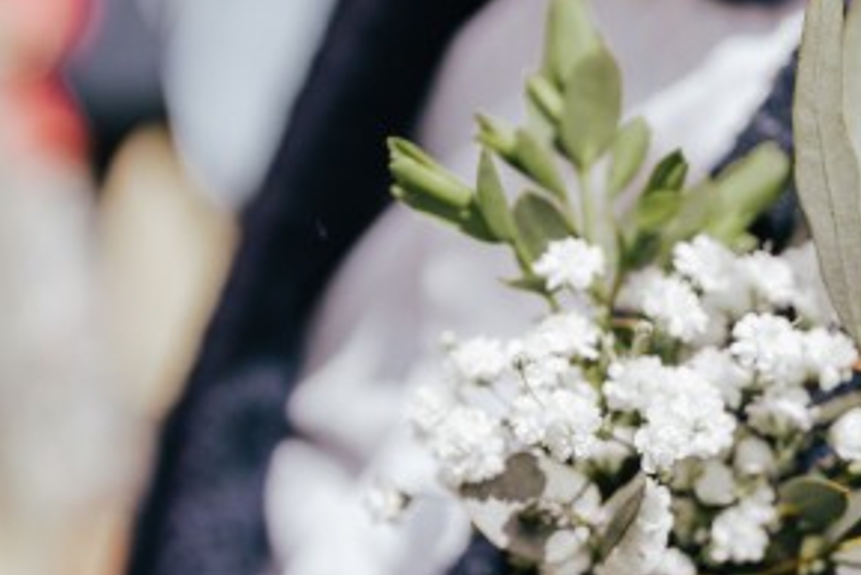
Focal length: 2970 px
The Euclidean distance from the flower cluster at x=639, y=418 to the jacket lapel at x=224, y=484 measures 7.9in.
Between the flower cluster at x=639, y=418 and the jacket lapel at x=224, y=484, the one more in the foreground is the flower cluster.
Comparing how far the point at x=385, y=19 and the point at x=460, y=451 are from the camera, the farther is the point at x=385, y=19.
